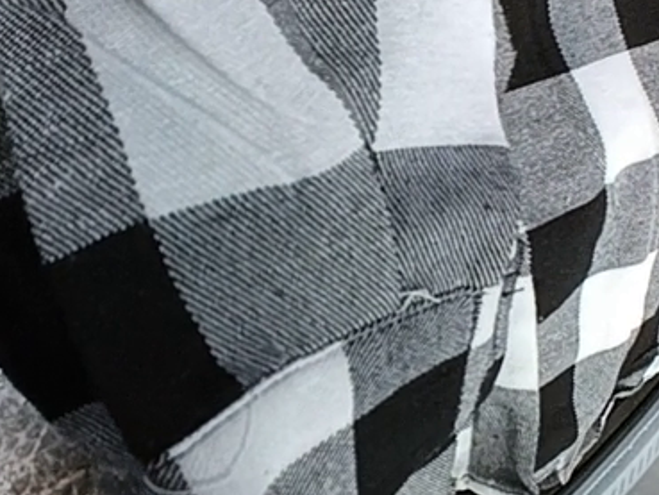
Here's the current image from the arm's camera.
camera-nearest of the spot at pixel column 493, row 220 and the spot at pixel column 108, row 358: the spot at pixel column 108, row 358
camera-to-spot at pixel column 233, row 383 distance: 0.093 metres
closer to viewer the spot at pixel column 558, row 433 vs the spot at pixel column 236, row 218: the spot at pixel column 236, row 218
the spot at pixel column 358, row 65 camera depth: 0.100 metres
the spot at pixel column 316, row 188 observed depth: 0.096 metres
